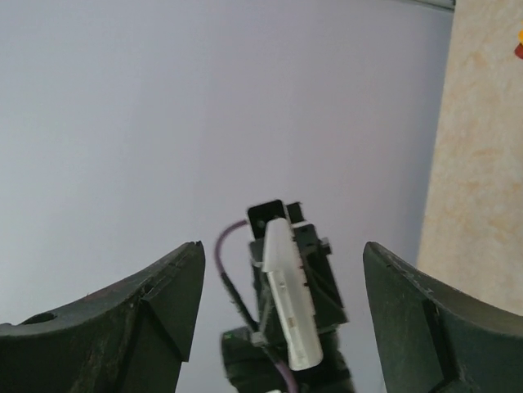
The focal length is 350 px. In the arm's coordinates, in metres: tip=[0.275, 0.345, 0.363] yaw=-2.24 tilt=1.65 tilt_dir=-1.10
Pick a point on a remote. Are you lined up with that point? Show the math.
Remote: at (290, 307)
Where the gripper would land if lowered vertically: right of the image
Offset right in the image ≈ -0.028 m
Offset up in the image ≈ -0.004 m
Image right, in the arm's axes = (cos(yaw), sin(yaw)) = (cos(-2.24), sin(-2.24)) = (-0.620, -0.784)
Image up, in the arm's axes = (-sin(yaw), cos(yaw)) = (0.784, -0.620)
Move = offset right × image right + offset up × image up = -0.028 × (-0.620, -0.784) + (-0.004) × (0.784, -0.620) = (0.014, 0.024) m
Target = tip + move = (0.275, 0.345) + (0.014, 0.024) = (0.289, 0.369) m
Distance to move = √(0.014² + 0.024²) = 0.028 m
Lined up (within 0.02 m)? 0.028 ≥ 0.02, so no
